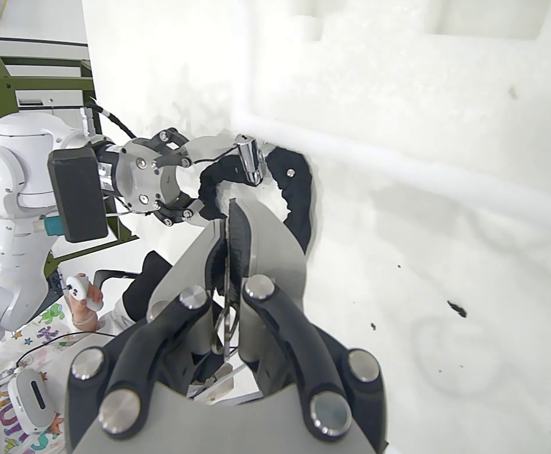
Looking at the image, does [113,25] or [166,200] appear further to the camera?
[113,25]

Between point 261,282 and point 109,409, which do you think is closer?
point 109,409

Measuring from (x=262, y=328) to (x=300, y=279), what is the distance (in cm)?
2.4

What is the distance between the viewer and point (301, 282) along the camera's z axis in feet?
0.328

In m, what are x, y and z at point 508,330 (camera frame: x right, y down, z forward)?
(0.155, 0.069, 0.196)

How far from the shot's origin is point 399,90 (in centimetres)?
16.1

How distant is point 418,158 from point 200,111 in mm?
263

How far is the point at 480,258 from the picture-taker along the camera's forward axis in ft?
0.638

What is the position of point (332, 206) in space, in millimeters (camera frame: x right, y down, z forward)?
(48, -18, 256)

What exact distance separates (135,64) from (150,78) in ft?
0.169

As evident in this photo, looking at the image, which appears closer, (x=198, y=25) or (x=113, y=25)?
(x=198, y=25)

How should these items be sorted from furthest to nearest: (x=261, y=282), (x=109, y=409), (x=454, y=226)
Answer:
(x=454, y=226), (x=261, y=282), (x=109, y=409)

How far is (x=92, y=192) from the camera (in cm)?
18.3

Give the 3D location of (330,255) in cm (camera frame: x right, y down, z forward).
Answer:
(5.0, 2.8, 27.5)

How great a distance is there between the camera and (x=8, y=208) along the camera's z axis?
27.2 cm

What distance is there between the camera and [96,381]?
0.202ft

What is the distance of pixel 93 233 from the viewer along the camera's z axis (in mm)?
195

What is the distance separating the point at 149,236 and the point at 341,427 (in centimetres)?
58.0

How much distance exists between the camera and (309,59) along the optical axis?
7.36 inches

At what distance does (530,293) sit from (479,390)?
0.091 metres

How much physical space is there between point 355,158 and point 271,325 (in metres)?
0.143

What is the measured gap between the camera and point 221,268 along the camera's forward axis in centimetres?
11.3

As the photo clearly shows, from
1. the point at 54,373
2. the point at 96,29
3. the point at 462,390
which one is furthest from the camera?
the point at 54,373
